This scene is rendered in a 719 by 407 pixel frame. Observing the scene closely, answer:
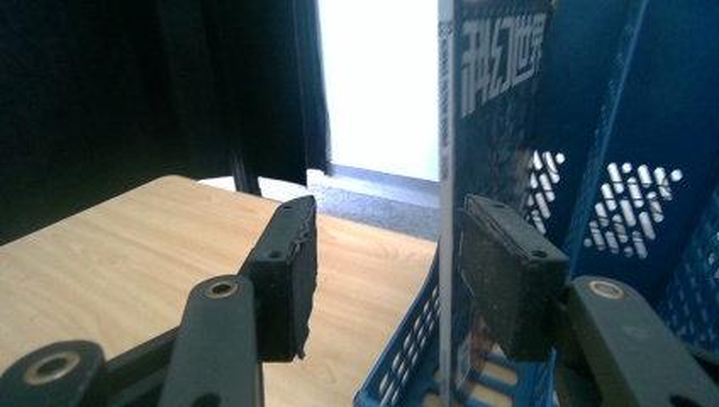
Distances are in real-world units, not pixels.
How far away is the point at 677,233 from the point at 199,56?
5.161ft

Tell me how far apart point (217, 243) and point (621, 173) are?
17.05 inches

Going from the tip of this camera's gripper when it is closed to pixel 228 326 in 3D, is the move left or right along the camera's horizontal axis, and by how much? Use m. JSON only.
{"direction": "left", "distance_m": 0.029}

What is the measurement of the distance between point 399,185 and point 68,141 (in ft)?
4.611

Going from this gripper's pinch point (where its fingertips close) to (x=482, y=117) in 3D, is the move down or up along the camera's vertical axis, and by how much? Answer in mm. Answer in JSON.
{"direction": "up", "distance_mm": 50}

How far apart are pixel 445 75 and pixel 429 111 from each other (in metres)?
1.688

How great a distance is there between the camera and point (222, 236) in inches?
18.76

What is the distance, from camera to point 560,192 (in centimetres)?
33.3

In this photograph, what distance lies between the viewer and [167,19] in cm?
134.0

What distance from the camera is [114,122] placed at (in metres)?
1.238

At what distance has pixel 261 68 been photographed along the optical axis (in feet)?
4.748

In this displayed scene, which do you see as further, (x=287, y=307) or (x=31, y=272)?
(x=31, y=272)

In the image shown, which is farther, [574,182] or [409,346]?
[574,182]

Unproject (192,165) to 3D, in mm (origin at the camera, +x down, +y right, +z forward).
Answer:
(-163, -717, 1586)

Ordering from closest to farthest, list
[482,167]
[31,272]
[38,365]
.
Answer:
[38,365], [482,167], [31,272]

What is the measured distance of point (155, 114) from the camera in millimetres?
1364

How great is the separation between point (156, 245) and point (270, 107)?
3.751 feet

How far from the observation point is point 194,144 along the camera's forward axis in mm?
1575

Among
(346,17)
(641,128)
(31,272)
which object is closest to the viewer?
(641,128)

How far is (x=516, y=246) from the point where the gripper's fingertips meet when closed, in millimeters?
43

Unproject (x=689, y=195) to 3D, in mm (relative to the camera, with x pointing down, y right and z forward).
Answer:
(-6, 258, 285)

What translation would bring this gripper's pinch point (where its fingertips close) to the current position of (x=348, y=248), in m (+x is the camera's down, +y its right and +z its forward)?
(0.048, -0.021, 0.332)

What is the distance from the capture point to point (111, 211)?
0.549 meters

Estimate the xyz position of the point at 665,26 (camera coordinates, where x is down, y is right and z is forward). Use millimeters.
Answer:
(-122, 212, 253)

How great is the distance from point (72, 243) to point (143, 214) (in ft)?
0.301

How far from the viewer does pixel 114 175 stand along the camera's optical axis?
1281mm

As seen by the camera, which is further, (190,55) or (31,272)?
(190,55)
